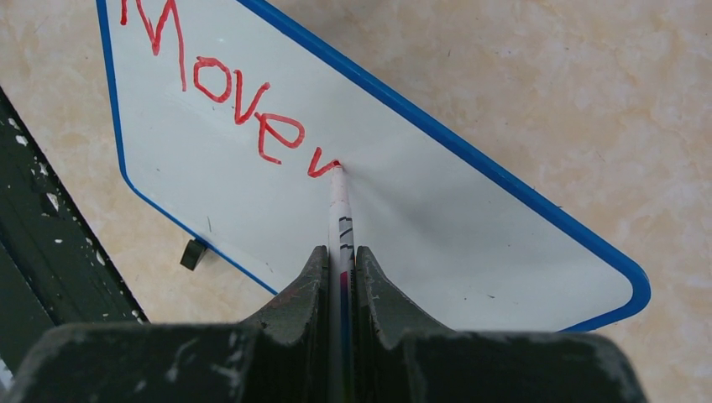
depth from camera for the point at <498, 28>
Tell me briefly.
Close to 13.1 in.
I'd like to know the distance between the point at <90, 288> and the point at <498, 28>. Tell me briefly.
Roughly 17.3 in.
How distant is the point at <363, 313> from the point at <471, 91>? Tell me briefly.
About 11.8 in apart.
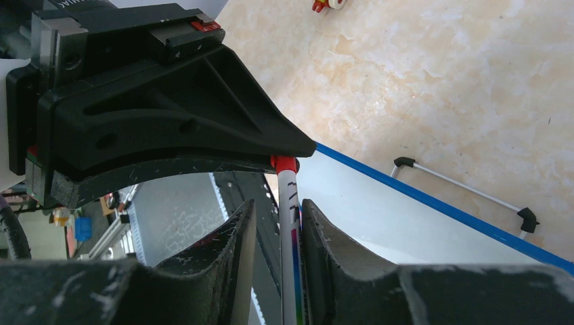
depth from camera for the point at <105, 308>
Tell me briefly.
Close to 1.2 in.
I'd like to know the distance between the point at <110, 152> and the point at <387, 102>. Tell me briefly.
Roughly 14.6 in.
How distant is the point at <137, 45> from the point at <251, 223>? Tell me briefly.
About 3.3 in apart.
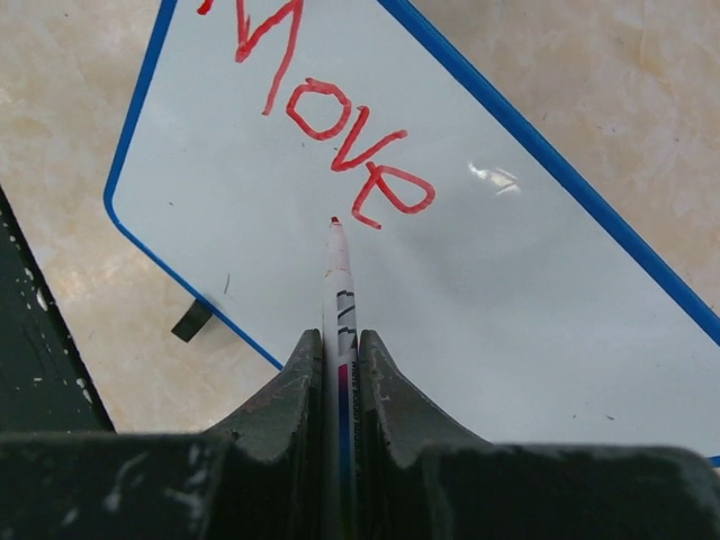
depth from camera for the point at <496, 263>
Tell me briefly.
Close to 7.6 in.
I'd like to know the distance between the point at <496, 263> and the point at <330, 279>. Tell me briefly.
Roughly 3.0 in.
How distant is the point at <195, 124> from the point at <505, 303>? Tell me briefly.
About 6.2 in apart.
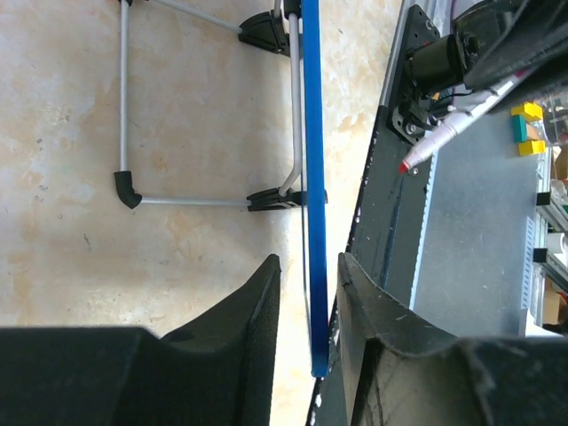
depth from camera for the point at <65, 261>
Tell me briefly.
Close to 9.5 in.
I'd like to know the distance between the point at <269, 186> and the point at <396, 161>. Tell me briefly.
Roughly 7.8 in.
How distant is the point at <209, 275> from the point at <533, 286>? Tell me briefly.
About 27.7 in apart.
